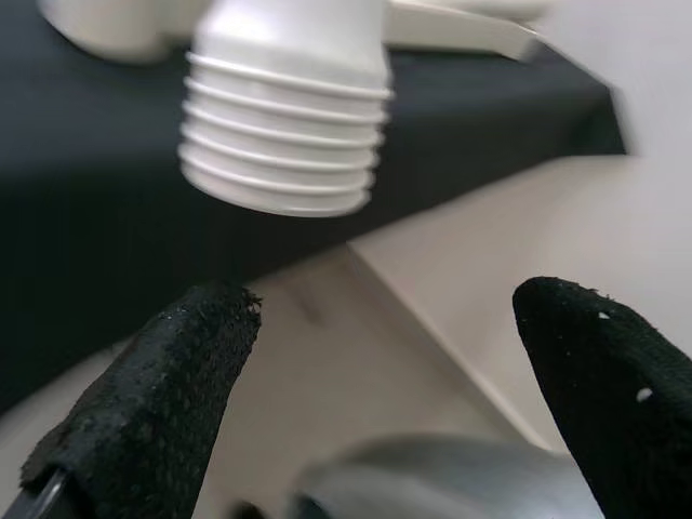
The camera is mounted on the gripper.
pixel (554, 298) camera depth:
3 inches
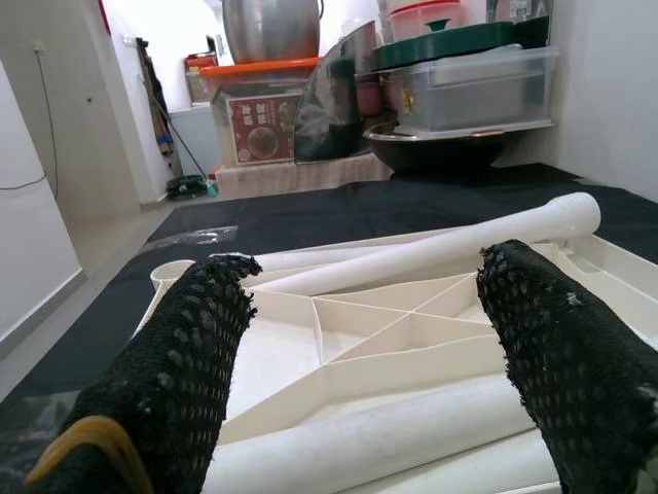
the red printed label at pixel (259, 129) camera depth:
47 inches
